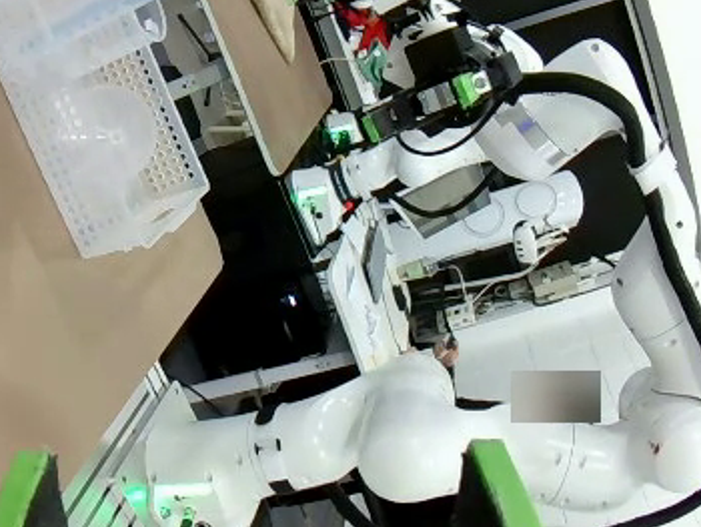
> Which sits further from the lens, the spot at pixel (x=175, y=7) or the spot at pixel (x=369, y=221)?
the spot at pixel (x=175, y=7)
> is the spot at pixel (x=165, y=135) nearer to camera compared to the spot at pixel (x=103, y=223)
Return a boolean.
false
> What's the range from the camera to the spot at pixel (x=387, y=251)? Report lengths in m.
roughly 2.76 meters
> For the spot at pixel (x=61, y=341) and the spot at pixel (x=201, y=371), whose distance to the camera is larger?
the spot at pixel (x=201, y=371)
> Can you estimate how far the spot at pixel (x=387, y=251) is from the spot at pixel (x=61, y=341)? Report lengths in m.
roughly 2.20 meters
